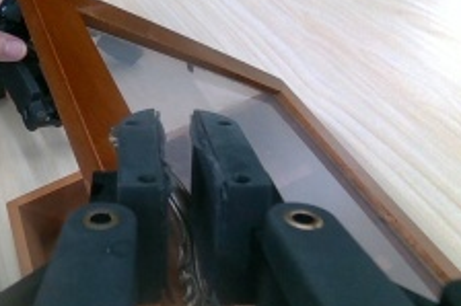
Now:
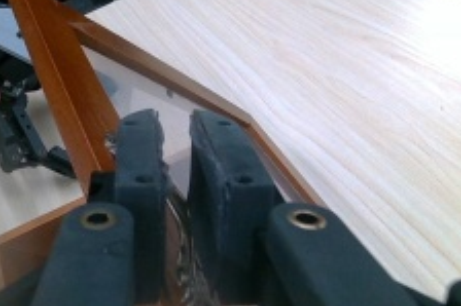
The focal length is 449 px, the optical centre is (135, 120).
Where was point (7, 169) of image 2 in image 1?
[31, 126]
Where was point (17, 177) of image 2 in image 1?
[38, 138]
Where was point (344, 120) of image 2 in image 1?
[378, 92]
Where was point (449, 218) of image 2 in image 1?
out of view
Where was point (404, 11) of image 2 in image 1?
out of view
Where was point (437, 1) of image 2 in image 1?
out of view
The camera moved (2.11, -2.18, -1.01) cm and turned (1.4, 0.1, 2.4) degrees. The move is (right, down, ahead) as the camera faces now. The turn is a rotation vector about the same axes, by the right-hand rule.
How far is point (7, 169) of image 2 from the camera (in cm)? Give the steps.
Same point in image 1: (31, 126)
Lens distortion: small
With the camera's turn undone = (31, 126) rotated by (-1.4, -0.1, -2.4) degrees = (31, 141)
Parallax in y = 141 - 169 = -28 px
Pixels from centre = 141 - 120 = 21 px
Depth = (focal length * move down - pixels from centre * move ahead) / parallax = (449 * (-2.18) - 21 * (-1.01)) / (-28) = (-978.82 - (-21.21)) / (-28) = -957.61 / (-28) = 34.2 cm
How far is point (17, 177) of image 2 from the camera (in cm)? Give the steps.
Same point in image 1: (38, 138)
Lens distortion: small
With the camera's turn undone = (38, 138) rotated by (-1.4, -0.1, -2.4) degrees = (38, 153)
Parallax in y = 153 - 177 = -24 px
Pixels from centre = 153 - 120 = 33 px
Depth = (focal length * move down - pixels from centre * move ahead) / parallax = (449 * (-2.18) - 33 * (-1.01)) / (-24) = (-978.82 - (-33.33)) / (-24) = -945.49 / (-24) = 39.4 cm
